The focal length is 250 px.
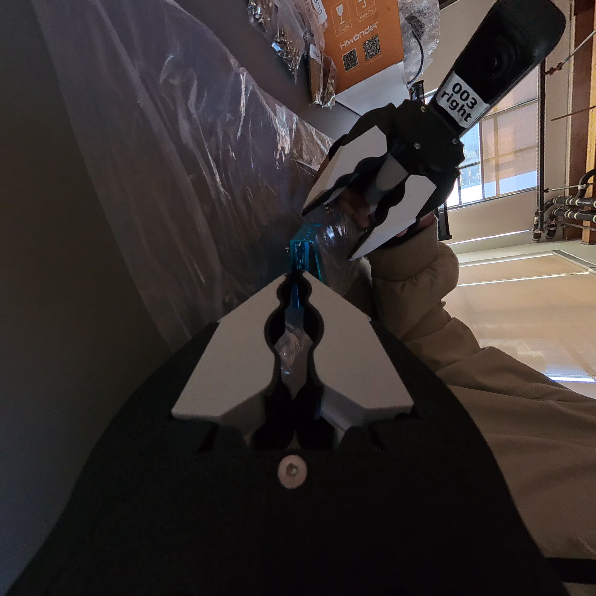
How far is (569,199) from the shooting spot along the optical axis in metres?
3.937

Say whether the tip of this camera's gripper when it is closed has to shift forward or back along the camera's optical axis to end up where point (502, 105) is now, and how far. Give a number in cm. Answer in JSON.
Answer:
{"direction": "forward", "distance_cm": 446.4}

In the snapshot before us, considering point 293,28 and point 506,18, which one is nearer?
point 506,18

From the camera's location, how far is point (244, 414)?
0.066m

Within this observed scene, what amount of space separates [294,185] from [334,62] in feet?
0.675

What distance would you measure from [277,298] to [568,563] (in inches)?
12.13

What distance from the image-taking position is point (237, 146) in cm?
14.7

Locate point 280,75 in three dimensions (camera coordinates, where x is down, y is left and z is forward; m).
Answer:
(-0.181, 0.014, 0.204)

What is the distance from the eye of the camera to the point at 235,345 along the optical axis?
8.5 centimetres

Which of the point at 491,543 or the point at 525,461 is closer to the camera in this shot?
the point at 491,543

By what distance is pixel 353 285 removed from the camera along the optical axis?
33.4 cm

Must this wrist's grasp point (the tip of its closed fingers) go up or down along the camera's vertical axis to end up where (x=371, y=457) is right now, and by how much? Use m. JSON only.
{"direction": "down", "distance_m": 0.048}

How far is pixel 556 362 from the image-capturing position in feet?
7.080

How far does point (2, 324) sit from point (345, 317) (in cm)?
9.8

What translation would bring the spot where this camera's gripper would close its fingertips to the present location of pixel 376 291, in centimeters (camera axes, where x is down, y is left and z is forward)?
(0.5, -12.5, 24.7)

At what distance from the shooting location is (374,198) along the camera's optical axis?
0.251 metres

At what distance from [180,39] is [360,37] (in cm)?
25.8

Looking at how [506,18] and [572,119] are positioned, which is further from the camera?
[572,119]

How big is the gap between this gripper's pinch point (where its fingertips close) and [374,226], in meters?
0.082

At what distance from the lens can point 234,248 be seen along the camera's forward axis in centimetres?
13.7

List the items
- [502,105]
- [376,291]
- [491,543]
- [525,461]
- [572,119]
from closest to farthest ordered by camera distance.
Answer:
[491,543] < [525,461] < [376,291] < [572,119] < [502,105]

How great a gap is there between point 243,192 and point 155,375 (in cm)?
11.3

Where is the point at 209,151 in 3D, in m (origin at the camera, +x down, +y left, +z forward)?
(-0.074, 0.045, 0.127)

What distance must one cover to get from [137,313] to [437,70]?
6.668m

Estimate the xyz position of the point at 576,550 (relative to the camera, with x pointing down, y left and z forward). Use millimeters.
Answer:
(199, -219, 197)

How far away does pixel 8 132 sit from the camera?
65 millimetres

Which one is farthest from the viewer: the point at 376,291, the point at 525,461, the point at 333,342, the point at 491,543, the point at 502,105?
the point at 502,105
